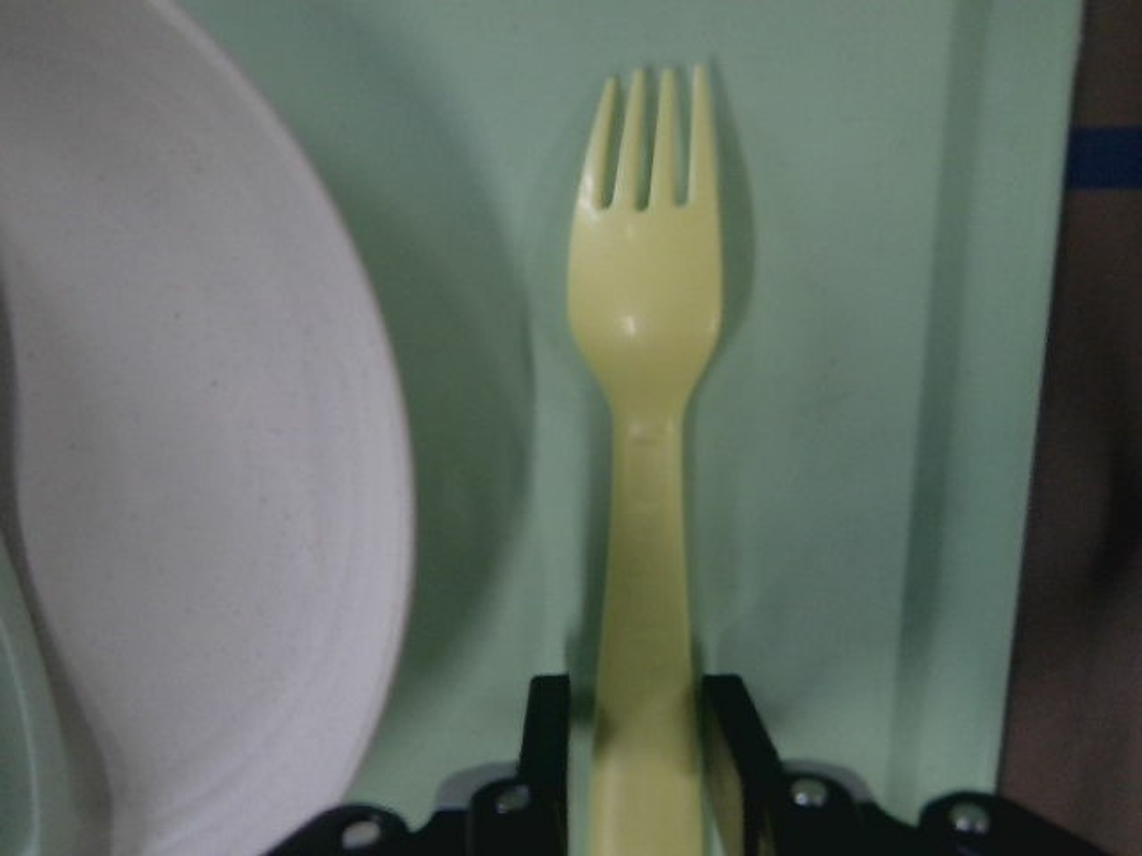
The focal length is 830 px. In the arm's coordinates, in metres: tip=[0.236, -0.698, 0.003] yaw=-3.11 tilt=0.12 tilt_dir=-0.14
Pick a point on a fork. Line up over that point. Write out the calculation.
Fork: at (645, 259)
Spot straight below the gripper: (636, 728)
Offset right in the image ≈ 0.004 m
Offset up in the image ≈ 0.088 m
Image right, in the arm's axes = (cos(yaw), sin(yaw)) = (cos(-3.11), sin(-3.11)) = (-1.000, -0.032)
Image up, in the arm's axes = (-sin(yaw), cos(yaw)) = (0.032, -1.000)
Move = offset right × image right + offset up × image up = 0.004 × (-1.000, -0.032) + 0.088 × (0.032, -1.000) = (-0.001, -0.088) m
New position = tip + move = (0.236, -0.698) + (-0.001, -0.088) = (0.235, -0.786) m
Length of the move = √((-0.001)² + (-0.088)²) = 0.088 m
Lined up before moving (within 0.02 m)? 0.088 ≥ 0.02, so no
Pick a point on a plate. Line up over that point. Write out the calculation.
Plate: at (207, 482)
Spot straight below the gripper: (636, 728)
Offset right in the image ≈ -0.080 m
Offset up in the image ≈ 0.051 m
Image right, in the arm's axes = (cos(yaw), sin(yaw)) = (cos(-3.11), sin(-3.11)) = (-1.000, -0.032)
Image up, in the arm's axes = (-sin(yaw), cos(yaw)) = (0.032, -1.000)
Move = offset right × image right + offset up × image up = -0.080 × (-1.000, -0.032) + 0.051 × (0.032, -1.000) = (0.082, -0.048) m
New position = tip + move = (0.236, -0.698) + (0.082, -0.048) = (0.318, -0.746) m
Length of the move = √(0.082² + (-0.048)²) = 0.095 m
Lined up before moving (within 0.02 m)? 0.095 ≥ 0.02, so no
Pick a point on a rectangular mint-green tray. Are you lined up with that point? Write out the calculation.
Rectangular mint-green tray: at (862, 418)
Spot straight below the gripper: (636, 728)
Offset right in the image ≈ 0.041 m
Offset up in the image ≈ 0.060 m
Image right, in the arm's axes = (cos(yaw), sin(yaw)) = (cos(-3.11), sin(-3.11)) = (-1.000, -0.032)
Image up, in the arm's axes = (-sin(yaw), cos(yaw)) = (0.032, -1.000)
Move = offset right × image right + offset up × image up = 0.041 × (-1.000, -0.032) + 0.060 × (0.032, -1.000) = (-0.039, -0.061) m
New position = tip + move = (0.236, -0.698) + (-0.039, -0.061) = (0.197, -0.759) m
Length of the move = √((-0.039)² + (-0.061)²) = 0.072 m
Lined up (within 0.02 m)? 0.072 ≥ 0.02, so no
